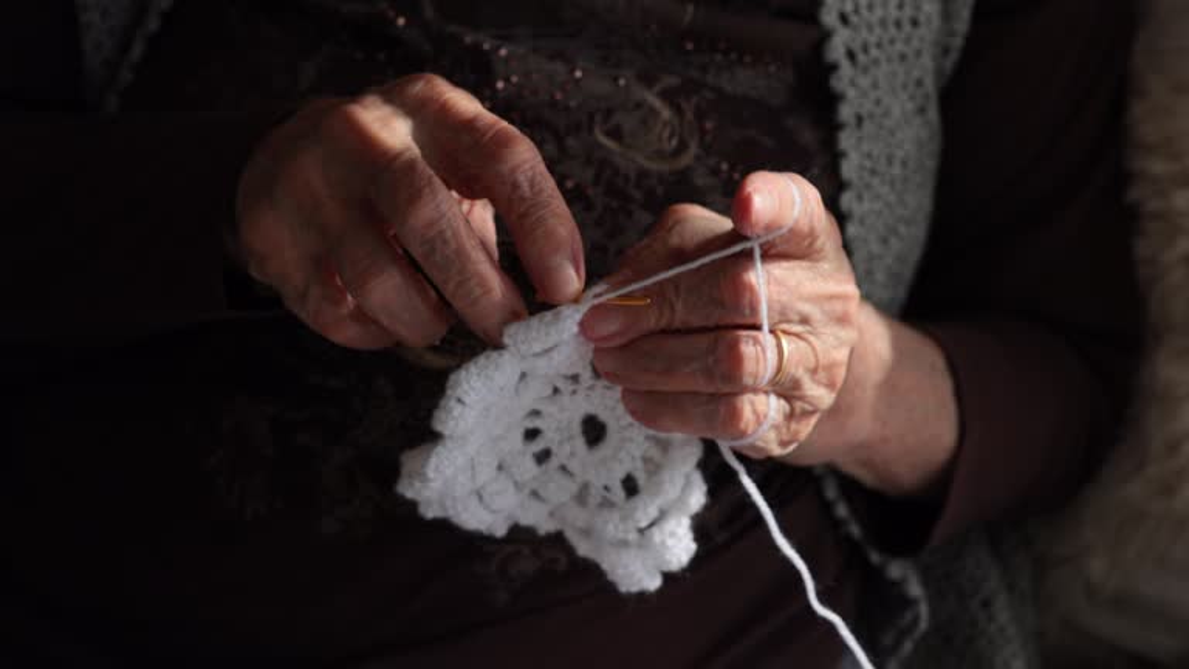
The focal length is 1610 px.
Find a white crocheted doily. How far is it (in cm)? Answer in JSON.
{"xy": [558, 457], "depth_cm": 52.4}
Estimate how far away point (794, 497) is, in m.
0.580
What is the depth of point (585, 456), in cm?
52.3
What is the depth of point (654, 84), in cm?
53.5
